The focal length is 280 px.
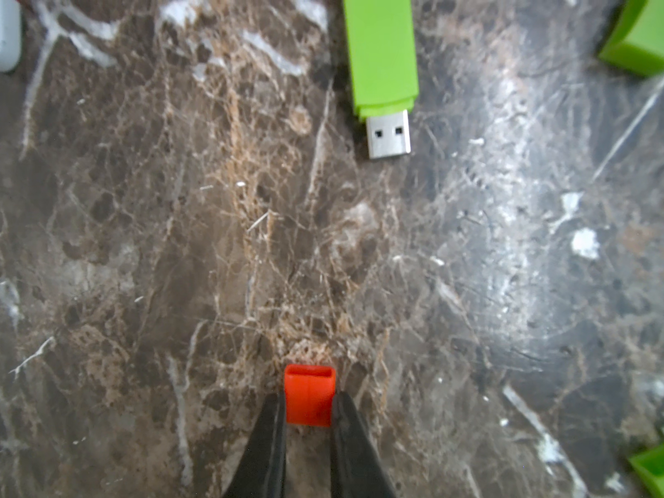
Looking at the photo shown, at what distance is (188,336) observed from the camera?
0.10 m

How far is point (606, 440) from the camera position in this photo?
0.324 ft

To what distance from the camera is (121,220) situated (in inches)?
3.75

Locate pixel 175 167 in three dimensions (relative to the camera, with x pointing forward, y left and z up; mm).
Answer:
(94, 55, 27)

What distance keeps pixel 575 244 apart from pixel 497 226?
24 mm

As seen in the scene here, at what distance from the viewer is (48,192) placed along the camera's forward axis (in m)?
0.10

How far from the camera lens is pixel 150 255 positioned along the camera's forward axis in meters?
0.10

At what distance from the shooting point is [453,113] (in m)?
0.09

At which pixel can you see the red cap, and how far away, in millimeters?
(309, 394), 90 millimeters

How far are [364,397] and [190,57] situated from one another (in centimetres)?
12.5

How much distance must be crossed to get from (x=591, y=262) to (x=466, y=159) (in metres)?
0.05

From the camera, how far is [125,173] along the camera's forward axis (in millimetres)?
94

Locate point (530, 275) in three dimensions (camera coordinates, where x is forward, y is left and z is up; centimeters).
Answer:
(9.5, -6.2, -0.8)

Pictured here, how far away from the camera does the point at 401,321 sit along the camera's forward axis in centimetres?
9.7
